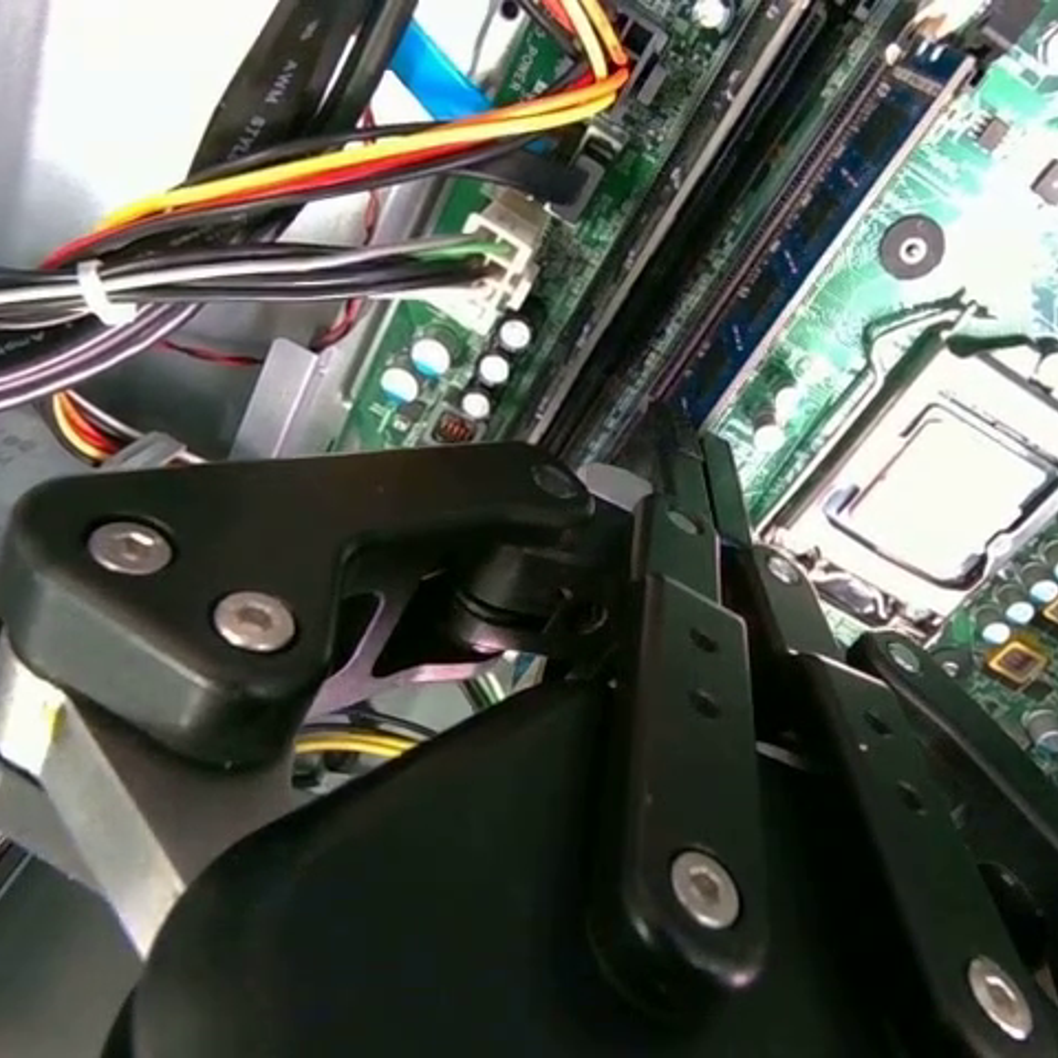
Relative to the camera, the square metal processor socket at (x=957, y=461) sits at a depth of 182 mm.
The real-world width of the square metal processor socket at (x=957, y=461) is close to 56 mm.
